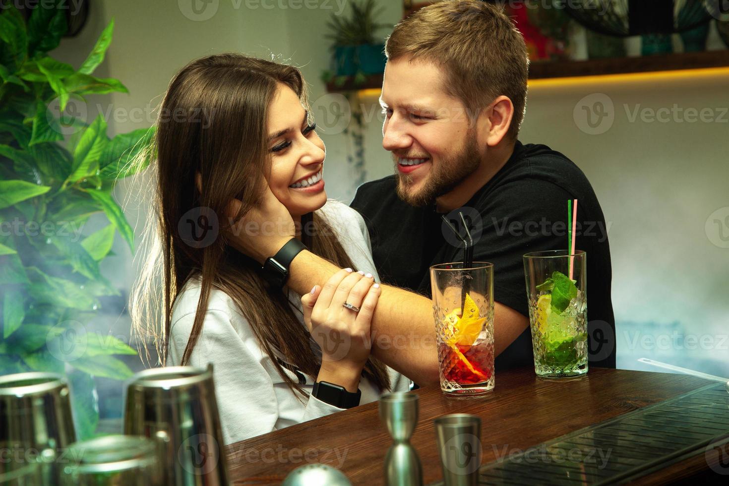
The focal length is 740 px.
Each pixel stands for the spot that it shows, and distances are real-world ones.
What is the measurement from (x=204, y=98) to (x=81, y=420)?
1.47m

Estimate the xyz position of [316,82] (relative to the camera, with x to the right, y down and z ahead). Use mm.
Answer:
(-259, -860, 3961)

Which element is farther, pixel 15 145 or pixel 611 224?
pixel 611 224

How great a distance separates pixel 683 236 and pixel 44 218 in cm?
270

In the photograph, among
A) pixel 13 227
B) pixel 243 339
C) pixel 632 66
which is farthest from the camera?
pixel 632 66

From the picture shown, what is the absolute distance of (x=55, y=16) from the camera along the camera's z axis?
2406mm

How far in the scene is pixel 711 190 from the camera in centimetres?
332

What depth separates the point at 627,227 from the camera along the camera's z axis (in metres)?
3.51

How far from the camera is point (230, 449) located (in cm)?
97

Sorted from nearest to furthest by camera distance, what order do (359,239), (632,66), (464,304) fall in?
(464,304), (359,239), (632,66)

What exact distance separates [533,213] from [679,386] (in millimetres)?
453

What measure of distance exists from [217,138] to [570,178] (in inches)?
28.7

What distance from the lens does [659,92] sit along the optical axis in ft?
11.1

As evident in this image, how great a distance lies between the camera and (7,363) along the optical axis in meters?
2.36

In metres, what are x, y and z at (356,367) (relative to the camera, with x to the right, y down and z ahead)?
(-0.01, 0.22, 1.32)

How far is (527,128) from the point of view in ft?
12.1

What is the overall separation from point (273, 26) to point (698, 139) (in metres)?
2.09

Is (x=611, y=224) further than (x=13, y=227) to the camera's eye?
Yes

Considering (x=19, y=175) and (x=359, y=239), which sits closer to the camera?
(x=359, y=239)

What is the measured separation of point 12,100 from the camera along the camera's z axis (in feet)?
7.80

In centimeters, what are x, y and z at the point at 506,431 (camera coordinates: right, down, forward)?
(18, 24, 95)

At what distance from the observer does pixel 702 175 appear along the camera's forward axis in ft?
10.9

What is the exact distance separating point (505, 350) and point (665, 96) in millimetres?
2378
